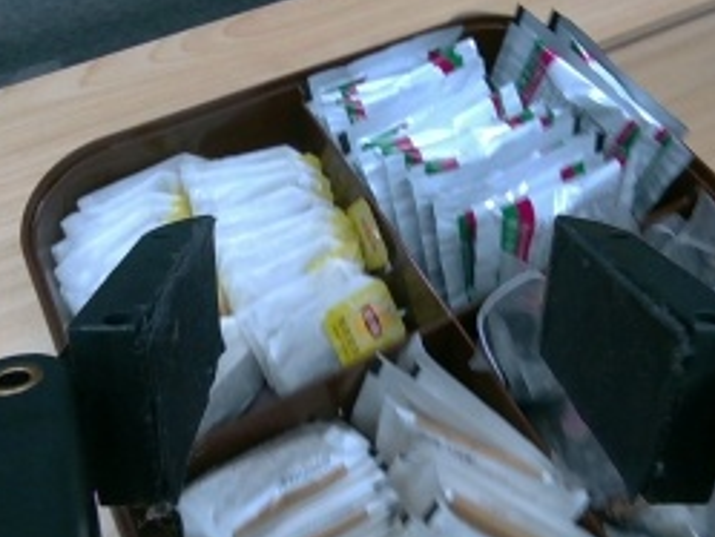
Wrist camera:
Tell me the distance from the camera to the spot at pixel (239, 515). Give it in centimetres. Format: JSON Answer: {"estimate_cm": 18.3}
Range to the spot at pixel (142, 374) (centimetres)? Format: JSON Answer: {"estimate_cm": 7.3}
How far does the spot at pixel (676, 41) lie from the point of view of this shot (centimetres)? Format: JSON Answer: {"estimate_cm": 39.5}
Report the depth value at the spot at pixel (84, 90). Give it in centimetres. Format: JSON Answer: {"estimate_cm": 34.6}
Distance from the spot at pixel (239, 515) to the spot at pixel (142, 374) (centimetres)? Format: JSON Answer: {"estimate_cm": 12.6}
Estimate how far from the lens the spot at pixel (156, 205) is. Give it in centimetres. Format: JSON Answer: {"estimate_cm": 25.9}
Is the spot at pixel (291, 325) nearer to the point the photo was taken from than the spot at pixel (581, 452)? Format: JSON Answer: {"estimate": false}
